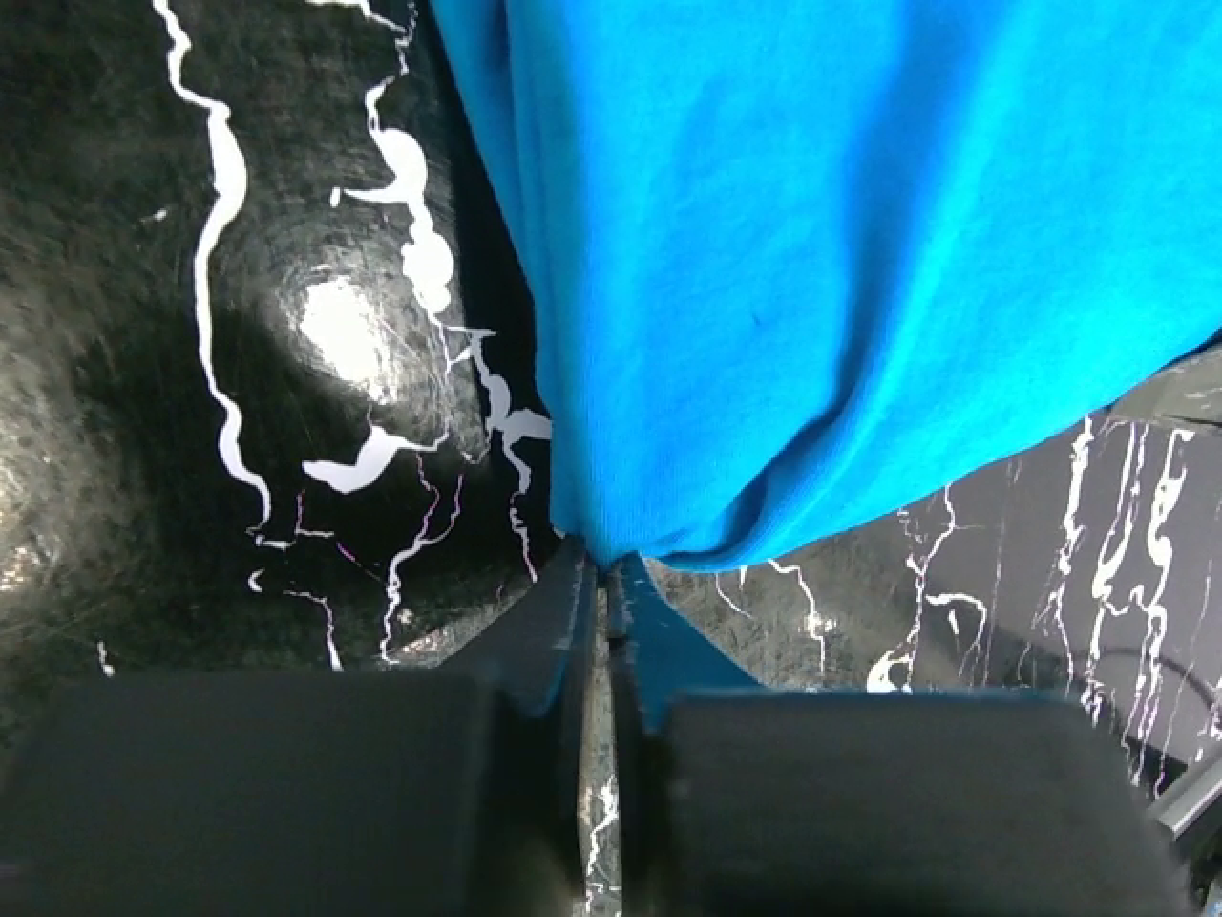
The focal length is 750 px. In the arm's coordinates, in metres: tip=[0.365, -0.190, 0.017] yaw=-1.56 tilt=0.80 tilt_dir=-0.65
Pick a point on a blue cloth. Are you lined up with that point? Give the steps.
Blue cloth: at (846, 247)
Spot straight below the gripper: (586, 551)
Gap right in the image ≈ 0.050 m
Gap up in the image ≈ 0.061 m
Image right, in the arm's axes = (cos(yaw), sin(yaw)) = (cos(-1.56), sin(-1.56)) = (0.011, -1.000)
Image up, in the arm's axes = (-sin(yaw), cos(yaw)) = (1.000, 0.011)
Move = gap right * image right + gap up * image up = 0.050 * (0.011, -1.000) + 0.061 * (1.000, 0.011) = (0.062, -0.049) m
New position = tip + move = (0.365, -0.190) + (0.062, -0.049) = (0.427, -0.239) m
Length of the move = sqrt(0.062^2 + (-0.049)^2) = 0.079 m
Lined up (within 0.02 m)? 0.079 >= 0.02, so no
